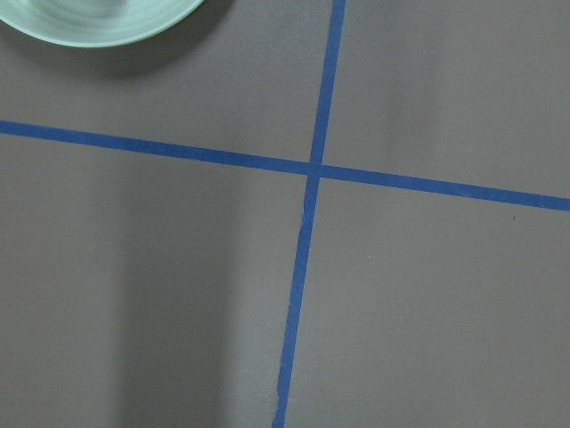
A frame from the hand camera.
Prompt: Give the depth of the surface at (x=321, y=64) relative to the camera.
(A) 32.5 centimetres
(B) 50.1 centimetres
(C) 21.1 centimetres
Response: A

Prompt: What distance separates the surface at (x=304, y=89) from the camera?
(A) 59.8 centimetres
(B) 17.8 centimetres
(C) 32.6 centimetres
Response: C

Prompt: At what distance from the camera does the surface at (x=132, y=390) appear?
(A) 50.2 centimetres
(B) 33.7 centimetres
Response: B

Prompt: How far away from the viewer does the surface at (x=286, y=349) sit?
(A) 33.6 centimetres
(B) 23.8 centimetres
(C) 66.9 centimetres
(D) 47.4 centimetres
Response: A

Prompt: the camera and the surface at (x=18, y=369) less than 18 centimetres apart?
(A) No
(B) Yes
Response: A

Prompt: How far off is the surface at (x=18, y=369) from the surface at (x=321, y=64)?
(A) 17.9 centimetres
(B) 34.9 centimetres
Response: B

Prompt: Along the viewing direction, how far away is the surface at (x=362, y=345)?
(A) 33.6 centimetres
(B) 15.3 centimetres
Response: A

